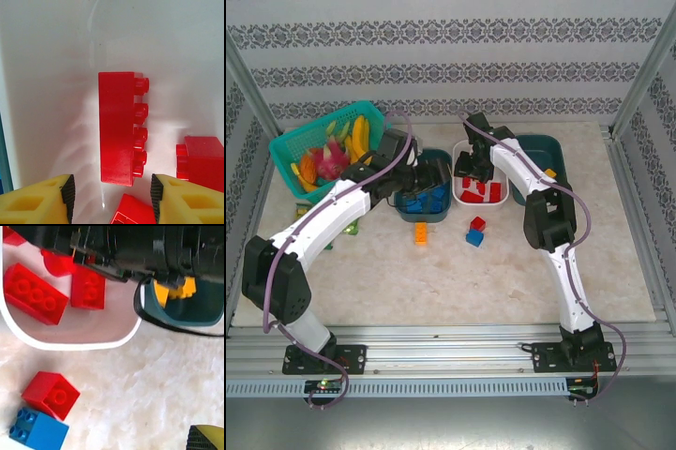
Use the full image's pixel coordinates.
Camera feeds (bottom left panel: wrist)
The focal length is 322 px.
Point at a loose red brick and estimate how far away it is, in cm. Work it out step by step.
Position in the image: (51, 394)
Edges: (31, 380), (72, 407)
Size in pixels = sqrt((72 - 31)**2 + (407 - 380)**2) = 49 px
Physical size ~ 4.8 cm
Distance = focal length * physical size / size in pixels = 322 * 4.8 / 49 = 31.5 cm
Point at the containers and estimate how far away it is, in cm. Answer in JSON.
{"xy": [73, 342], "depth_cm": 28.2}
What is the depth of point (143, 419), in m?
0.422
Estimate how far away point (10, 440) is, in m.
0.304
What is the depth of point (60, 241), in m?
0.207
